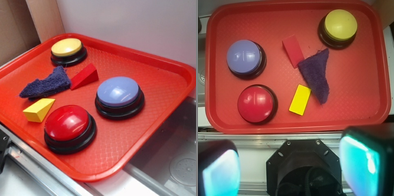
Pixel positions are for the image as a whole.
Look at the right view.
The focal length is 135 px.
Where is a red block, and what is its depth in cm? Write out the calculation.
Location: (292, 50)
Endpoints: (287, 37), (298, 62)
Span in the image = √((298 − 287)² + (62 − 37)²) = 27 px
True span ≈ 5.7 cm
Distance = focal length × true span ÷ span in the image = 135 × 5.7 ÷ 27 = 28.5 cm
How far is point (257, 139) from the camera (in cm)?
29.1
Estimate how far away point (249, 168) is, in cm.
29.1
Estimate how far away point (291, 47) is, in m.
0.285
